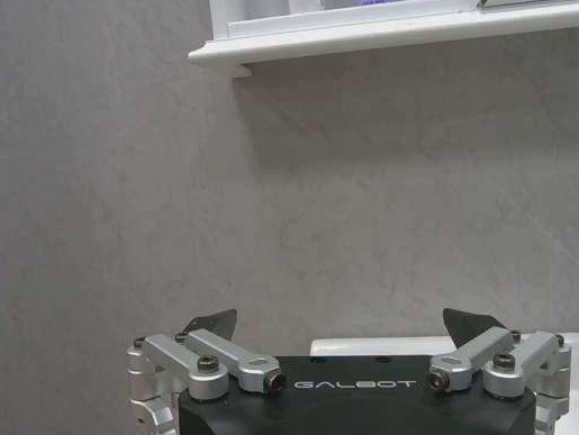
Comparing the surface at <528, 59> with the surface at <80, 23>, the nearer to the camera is the surface at <528, 59>.
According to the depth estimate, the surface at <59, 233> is 674 mm from the camera.
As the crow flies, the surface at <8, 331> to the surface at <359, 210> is 589 mm.
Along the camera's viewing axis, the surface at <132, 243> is 654 mm out.
